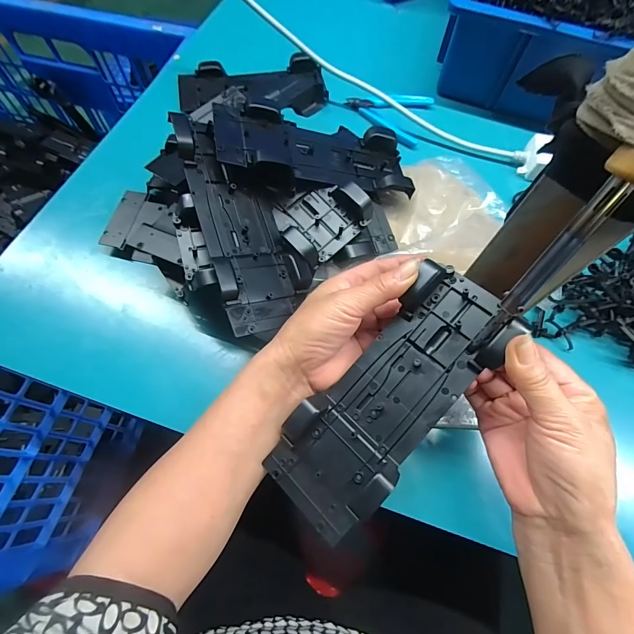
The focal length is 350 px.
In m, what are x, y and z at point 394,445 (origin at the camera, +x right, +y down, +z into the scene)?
(0.052, 0.087, 0.236)

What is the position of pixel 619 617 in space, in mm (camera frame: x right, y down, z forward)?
(167, 167, 194)

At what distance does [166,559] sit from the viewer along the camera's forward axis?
21.5cm

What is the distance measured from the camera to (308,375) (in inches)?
9.93

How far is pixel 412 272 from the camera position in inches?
9.33

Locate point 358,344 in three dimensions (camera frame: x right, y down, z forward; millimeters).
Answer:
(33, 22, 279)

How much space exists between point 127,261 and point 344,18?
551 mm

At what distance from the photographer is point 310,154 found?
0.328 metres

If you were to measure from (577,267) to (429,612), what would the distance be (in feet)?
1.529

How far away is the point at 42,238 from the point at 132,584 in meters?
0.330

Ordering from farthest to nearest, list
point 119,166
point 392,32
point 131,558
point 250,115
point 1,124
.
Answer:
point 1,124 → point 392,32 → point 119,166 → point 250,115 → point 131,558

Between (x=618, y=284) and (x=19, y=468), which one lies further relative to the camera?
(x=19, y=468)

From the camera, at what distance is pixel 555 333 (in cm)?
34.2

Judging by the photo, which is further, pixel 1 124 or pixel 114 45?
pixel 1 124

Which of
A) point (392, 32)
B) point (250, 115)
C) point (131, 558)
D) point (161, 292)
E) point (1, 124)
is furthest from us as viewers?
point (1, 124)

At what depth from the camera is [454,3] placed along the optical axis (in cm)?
40.0

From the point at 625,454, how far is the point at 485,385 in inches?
6.51

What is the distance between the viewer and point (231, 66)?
0.489 meters

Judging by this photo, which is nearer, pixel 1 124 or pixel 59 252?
pixel 59 252

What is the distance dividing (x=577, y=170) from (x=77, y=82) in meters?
0.848

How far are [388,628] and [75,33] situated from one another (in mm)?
1032

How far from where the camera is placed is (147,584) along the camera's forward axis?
0.210 metres

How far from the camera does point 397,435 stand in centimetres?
23.8
